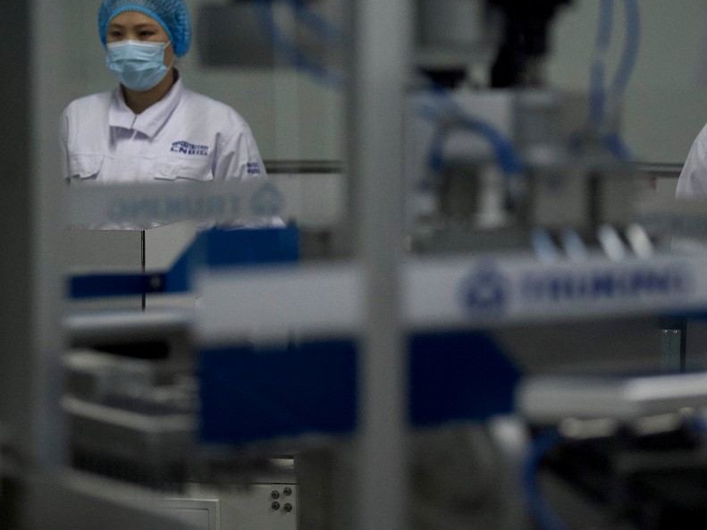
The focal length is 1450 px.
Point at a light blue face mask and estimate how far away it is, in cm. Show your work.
Location: (138, 63)
Opposite edges: (107, 57), (168, 69)
Apparent size = √((168 − 107)² + (69 − 57)²) = 62 px
Actual size ≈ 13.8 cm
Distance = focal length × actual size ÷ apparent size = 1450 × 13.8 ÷ 62 = 322.7 cm
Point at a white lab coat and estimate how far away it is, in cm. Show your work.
Location: (156, 143)
Opposite edges: (62, 138), (259, 152)
Apparent size = √((259 − 62)² + (152 − 138)²) = 197 px
Actual size ≈ 42.1 cm
Distance = focal length × actual size ÷ apparent size = 1450 × 42.1 ÷ 197 = 309.9 cm
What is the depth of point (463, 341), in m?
2.337
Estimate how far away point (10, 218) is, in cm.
258.9
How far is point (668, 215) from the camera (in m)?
2.498
